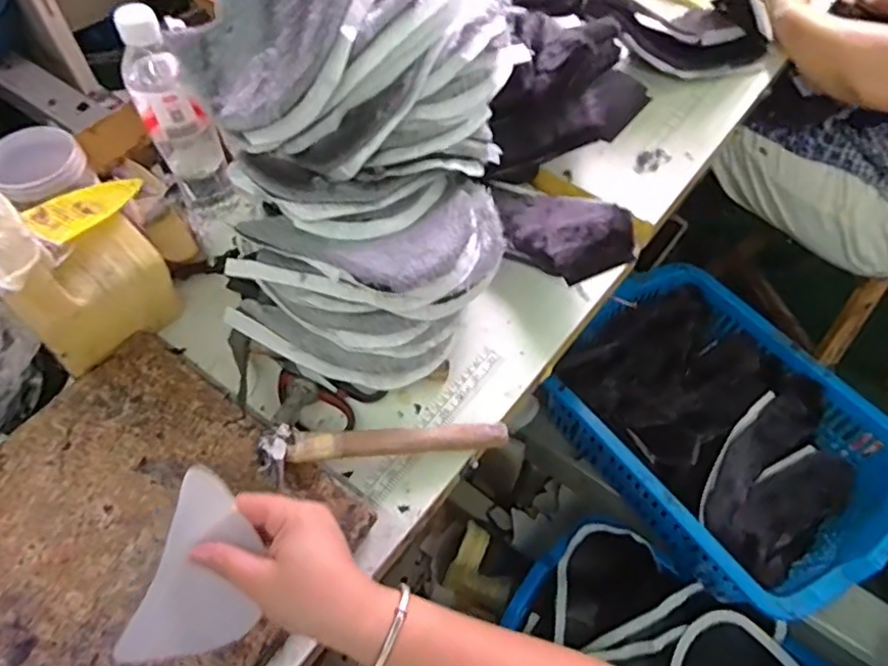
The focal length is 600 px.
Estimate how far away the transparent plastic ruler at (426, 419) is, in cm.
57.4
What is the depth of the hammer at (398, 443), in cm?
52.1
